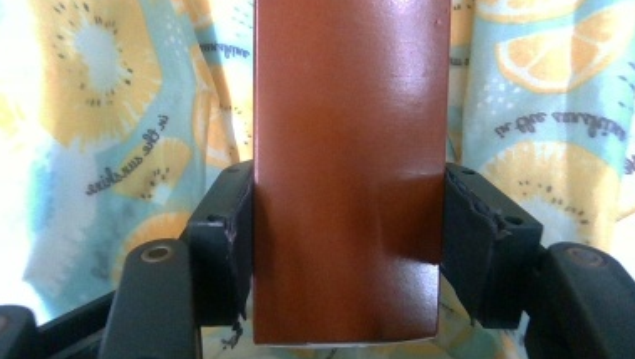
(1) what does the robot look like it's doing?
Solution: gripping a brown box
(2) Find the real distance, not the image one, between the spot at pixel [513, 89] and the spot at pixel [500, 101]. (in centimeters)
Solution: 0.5 cm
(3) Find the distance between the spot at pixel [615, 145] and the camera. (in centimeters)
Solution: 9.4 cm
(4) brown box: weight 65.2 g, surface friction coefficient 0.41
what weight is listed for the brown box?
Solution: 65.2 g
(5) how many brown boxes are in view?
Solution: one
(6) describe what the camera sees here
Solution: A glossy reddish-brown box sits between two black gripper fingers, in front of light blue fabric printed with fruit slices and the words "in the sunshine".
